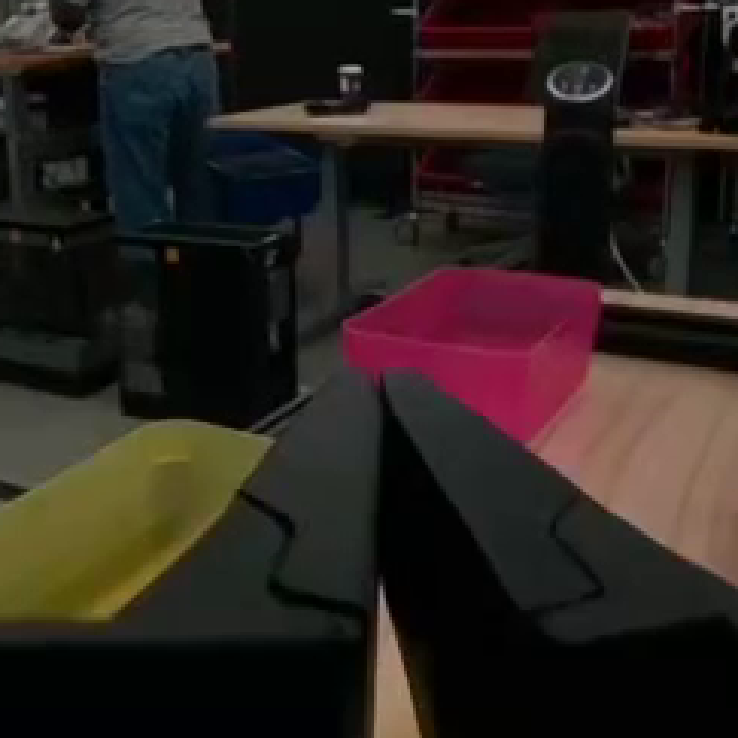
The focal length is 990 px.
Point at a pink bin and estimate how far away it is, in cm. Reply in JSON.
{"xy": [487, 356], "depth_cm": 57.9}
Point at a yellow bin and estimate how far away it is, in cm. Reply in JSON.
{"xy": [68, 551], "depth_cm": 42.7}
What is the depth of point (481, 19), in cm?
404.5
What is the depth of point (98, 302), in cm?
296.4
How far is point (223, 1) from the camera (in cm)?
453.9
